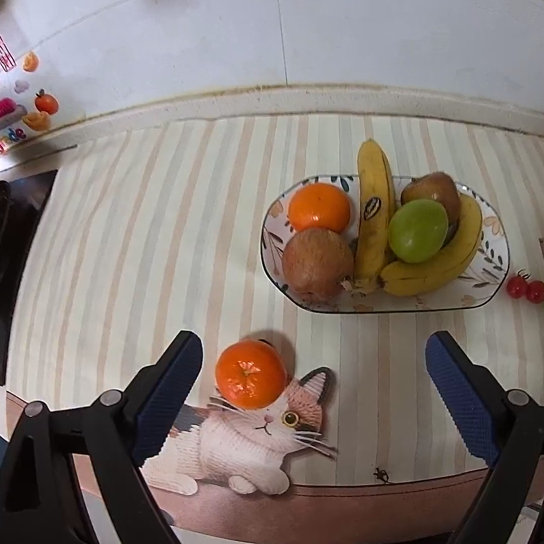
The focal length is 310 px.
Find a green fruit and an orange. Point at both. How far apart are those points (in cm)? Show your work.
Green fruit: pixel (417, 229), depth ≈ 25.8 cm
Orange: pixel (250, 371), depth ≈ 24.1 cm
Difference in the image plane ≈ 18.8 cm
Depth difference = 25.8 − 24.1 = 1.7 cm
Total distance = √(difference in the image plane² + depth difference²) = √(18.8² + 1.7²) = 18.9 cm
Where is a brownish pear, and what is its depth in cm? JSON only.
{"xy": [436, 186], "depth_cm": 28.7}
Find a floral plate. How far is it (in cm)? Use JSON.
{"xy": [481, 281], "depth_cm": 30.3}
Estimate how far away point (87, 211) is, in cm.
37.7
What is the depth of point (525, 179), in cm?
38.0
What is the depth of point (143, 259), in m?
0.342
